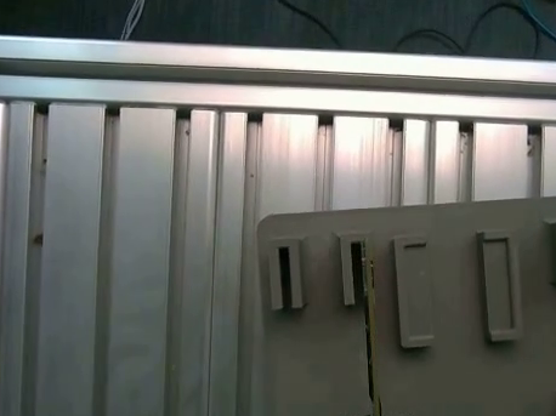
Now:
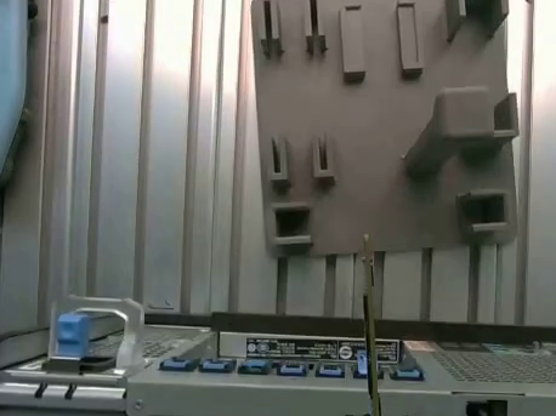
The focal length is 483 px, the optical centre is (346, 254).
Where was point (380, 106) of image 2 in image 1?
[452, 386]
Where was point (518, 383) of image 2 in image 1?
out of view
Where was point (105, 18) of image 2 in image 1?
[38, 238]
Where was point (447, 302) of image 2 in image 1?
out of view
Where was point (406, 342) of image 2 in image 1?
out of view
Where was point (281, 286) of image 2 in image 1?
out of view
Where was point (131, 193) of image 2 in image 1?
out of view
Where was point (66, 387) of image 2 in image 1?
out of view
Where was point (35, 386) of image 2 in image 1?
out of view
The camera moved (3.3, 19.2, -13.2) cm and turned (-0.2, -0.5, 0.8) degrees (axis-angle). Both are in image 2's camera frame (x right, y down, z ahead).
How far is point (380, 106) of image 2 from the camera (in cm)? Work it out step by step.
In image 1: (452, 386)
Lens distortion: small
Corrected for the turn = (452, 386) rotated by (0.2, 0.5, -0.8) degrees = (458, 383)
Shift in y = 383 − 106 = 277 px
Pixels from centre = 383 − 254 = 129 px
Depth = (focal length × move down − pixels from centre × move ahead) ÷ shift = (483 × 19.2 − 129 × (-13.2)) ÷ 277 = (9273.6 − (-1702.8)) ÷ 277 = 10976.4 ÷ 277 = 39.6 cm
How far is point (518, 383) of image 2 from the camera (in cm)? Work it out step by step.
In image 1: out of view, so can't triangulate
Depth by eye ≈ 25.1 cm
